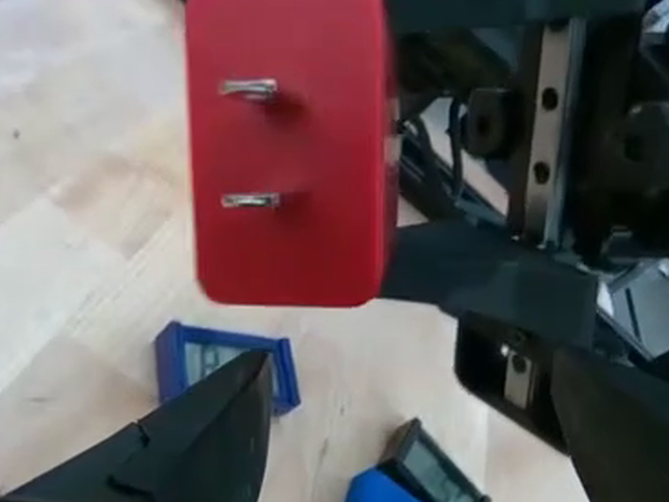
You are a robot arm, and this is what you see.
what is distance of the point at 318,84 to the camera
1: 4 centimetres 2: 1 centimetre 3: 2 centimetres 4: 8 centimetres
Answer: 4: 8 centimetres
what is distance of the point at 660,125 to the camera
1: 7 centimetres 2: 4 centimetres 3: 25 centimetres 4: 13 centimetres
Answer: 4: 13 centimetres
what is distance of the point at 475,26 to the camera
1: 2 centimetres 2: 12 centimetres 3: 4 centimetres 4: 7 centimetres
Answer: 2: 12 centimetres
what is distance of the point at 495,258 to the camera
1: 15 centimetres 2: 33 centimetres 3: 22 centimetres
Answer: 1: 15 centimetres
